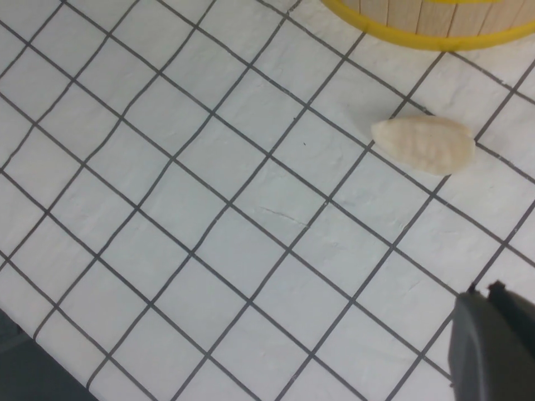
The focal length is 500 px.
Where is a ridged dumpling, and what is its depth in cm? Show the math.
Position in the image: (423, 143)
Opposite edges: (372, 135), (474, 152)
Apparent size = sqrt((474 - 372)**2 + (152 - 135)**2) = 103 px
Physical size ~ 5.9 cm
Distance = focal length * physical size / apparent size = 500 * 5.9 / 103 = 28.6 cm
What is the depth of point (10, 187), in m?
0.352
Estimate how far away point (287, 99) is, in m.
0.330
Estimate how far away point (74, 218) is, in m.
0.339
